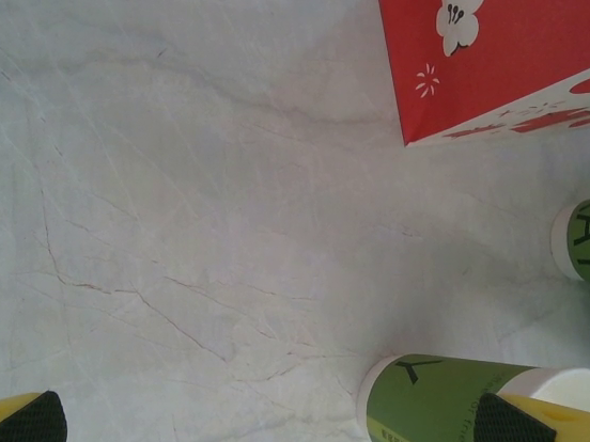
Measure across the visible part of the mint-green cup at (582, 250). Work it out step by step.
Actual size ≈ 6.0 cm
Opposite edges: (582, 203), (582, 280)
Size in the image = 280 − 203 = 77 px
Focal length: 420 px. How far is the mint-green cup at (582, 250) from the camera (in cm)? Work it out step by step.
Distance = focal length × actual size ÷ size in the image = 420 × 6.0 ÷ 77 = 32.7 cm
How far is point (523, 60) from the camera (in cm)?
19.4
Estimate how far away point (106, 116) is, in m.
0.205
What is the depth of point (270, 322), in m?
0.236
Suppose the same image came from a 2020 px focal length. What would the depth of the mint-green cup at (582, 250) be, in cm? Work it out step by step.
Distance = focal length × actual size ÷ size in the image = 2020 × 6.0 ÷ 77 = 157.4 cm
